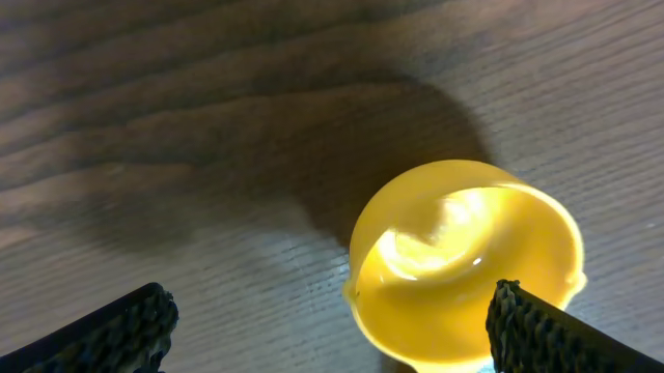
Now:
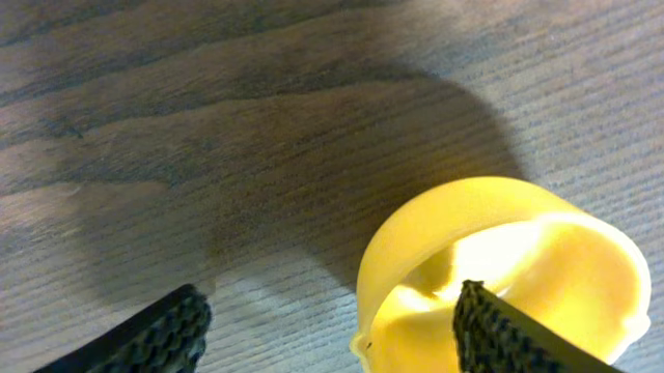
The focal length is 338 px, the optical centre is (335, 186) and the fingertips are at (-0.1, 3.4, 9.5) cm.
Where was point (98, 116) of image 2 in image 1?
[139, 109]
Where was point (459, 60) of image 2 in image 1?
[435, 66]
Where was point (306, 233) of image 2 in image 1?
[308, 210]
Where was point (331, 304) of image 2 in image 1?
[330, 273]
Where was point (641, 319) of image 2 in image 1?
[579, 275]
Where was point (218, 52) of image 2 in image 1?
[238, 58]
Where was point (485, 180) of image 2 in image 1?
[455, 161]
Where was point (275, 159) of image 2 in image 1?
[283, 146]
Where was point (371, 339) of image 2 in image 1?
[359, 288]
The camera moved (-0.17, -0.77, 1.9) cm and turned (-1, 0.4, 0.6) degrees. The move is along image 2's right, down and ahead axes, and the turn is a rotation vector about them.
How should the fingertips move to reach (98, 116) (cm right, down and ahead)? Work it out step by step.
Match in image 1: (139, 109)
Lens distortion: small
With the camera's turn undone = (139, 109) rotated by (1, -0.4, -0.6) degrees = (134, 105)
Parallax in x = 134 - 98 = 36 px
Pixels from centre = 134 - 335 = -201 px
Depth = (focal length * move right - pixels from centre * move ahead) / parallax = (338 * (-0.17) - (-201) * 1.9) / 36 = (-57.46 - (-381.9)) / 36 = 324.44 / 36 = 9.0 cm
Right of the camera = (x - centre x) * depth / focal length = (98 - 335) * 9.0 / 338 = -6.3 cm
Down from the camera = (y - centre y) * depth / focal length = (116 - 186) * 9.0 / 338 = -1.9 cm
From the fingertips = (right, down, depth) - fingertips = (-6.3, -1.9, 9.0) - (-0.1, 3.4, 9.5) = (-6.2, -5.3, -0.5) cm
Between the fingers? no
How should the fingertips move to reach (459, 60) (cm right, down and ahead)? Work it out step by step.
Match in image 1: (435, 66)
Lens distortion: small
With the camera's turn undone = (435, 66) rotated by (1, -0.4, -0.6) degrees = (432, 59)
Parallax in x = 432 - 459 = -27 px
Pixels from centre = 432 - 335 = 97 px
Depth = (focal length * move right - pixels from centre * move ahead) / parallax = (338 * (-0.17) - 97 * 1.9) / (-27) = (-57.46 - 184.3) / (-27) = -241.76 / (-27) = 9.0 cm
Right of the camera = (x - centre x) * depth / focal length = (459 - 335) * 9.0 / 338 = 3.3 cm
Down from the camera = (y - centre y) * depth / focal length = (60 - 186) * 9.0 / 338 = -3.4 cm
From the fingertips = (right, down, depth) - fingertips = (3.3, -3.4, 9.0) - (-0.1, 3.4, 9.5) = (3.4, -6.8, -0.5) cm
Between the fingers? no
